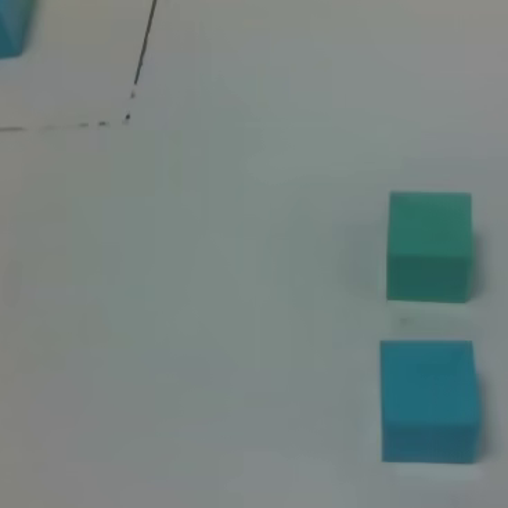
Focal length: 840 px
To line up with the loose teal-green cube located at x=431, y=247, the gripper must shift right.
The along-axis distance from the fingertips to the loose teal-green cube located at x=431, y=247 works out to 10.7 inches.
